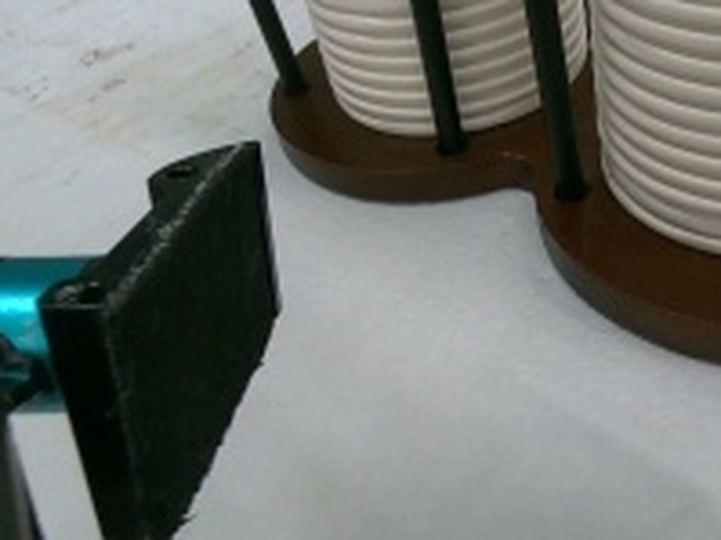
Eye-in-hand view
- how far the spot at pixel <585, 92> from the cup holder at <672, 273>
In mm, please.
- 74 mm
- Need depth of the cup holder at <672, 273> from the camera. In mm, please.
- 150 mm
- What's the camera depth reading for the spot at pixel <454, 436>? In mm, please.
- 151 mm
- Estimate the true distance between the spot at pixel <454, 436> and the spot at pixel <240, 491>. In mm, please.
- 41 mm
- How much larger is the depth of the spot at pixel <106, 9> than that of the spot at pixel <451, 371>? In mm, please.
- 202 mm
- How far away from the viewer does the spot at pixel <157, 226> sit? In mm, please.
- 88 mm
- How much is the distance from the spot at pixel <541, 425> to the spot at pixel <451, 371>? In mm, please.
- 24 mm
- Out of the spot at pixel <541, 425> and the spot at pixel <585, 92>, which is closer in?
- the spot at pixel <541, 425>
